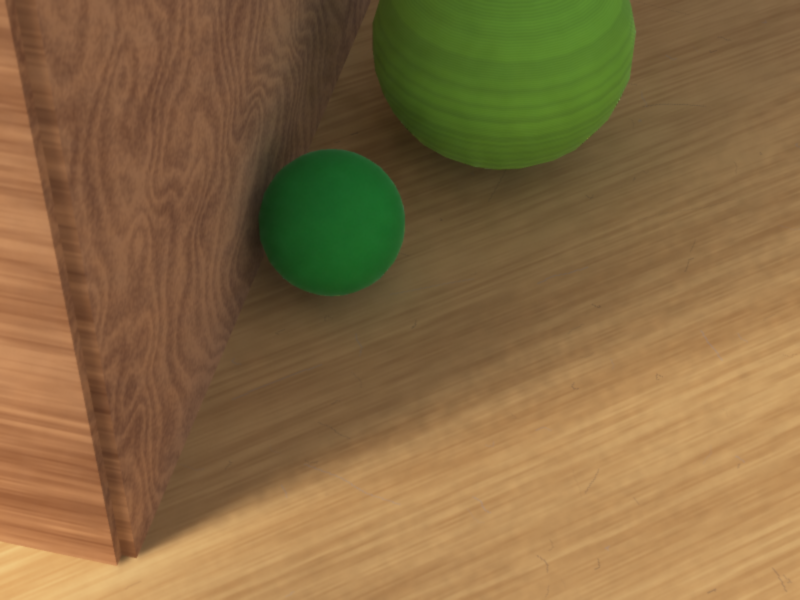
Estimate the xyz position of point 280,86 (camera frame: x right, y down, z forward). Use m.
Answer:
(-0.035, -0.063, 0.502)

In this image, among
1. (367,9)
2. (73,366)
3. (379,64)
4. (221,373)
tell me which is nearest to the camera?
(73,366)

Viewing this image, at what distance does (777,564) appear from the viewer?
442mm

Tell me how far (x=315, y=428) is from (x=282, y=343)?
0.109 ft

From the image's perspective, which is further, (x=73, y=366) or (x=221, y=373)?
(x=221, y=373)

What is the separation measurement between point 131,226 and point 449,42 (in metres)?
0.142

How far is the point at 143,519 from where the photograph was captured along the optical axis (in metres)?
0.442

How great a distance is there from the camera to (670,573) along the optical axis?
1.442 feet

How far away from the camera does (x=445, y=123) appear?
0.509 metres

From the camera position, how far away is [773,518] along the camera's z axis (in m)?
0.452

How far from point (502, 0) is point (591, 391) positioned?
115 mm

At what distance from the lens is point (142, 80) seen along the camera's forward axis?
38.0 centimetres

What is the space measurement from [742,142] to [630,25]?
6.6 cm

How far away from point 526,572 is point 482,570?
0.037 feet

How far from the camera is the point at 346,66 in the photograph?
581 millimetres

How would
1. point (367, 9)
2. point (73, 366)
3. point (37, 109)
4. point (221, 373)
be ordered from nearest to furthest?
point (37, 109) → point (73, 366) → point (221, 373) → point (367, 9)

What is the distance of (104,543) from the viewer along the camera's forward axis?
43.4 cm

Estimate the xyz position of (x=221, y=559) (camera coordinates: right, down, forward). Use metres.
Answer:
(-0.046, 0.067, 0.442)

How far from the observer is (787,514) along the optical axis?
1.485 feet

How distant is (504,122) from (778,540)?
0.476 ft

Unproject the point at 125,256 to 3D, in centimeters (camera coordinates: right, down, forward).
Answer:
(-6.3, -1.0, 39.0)
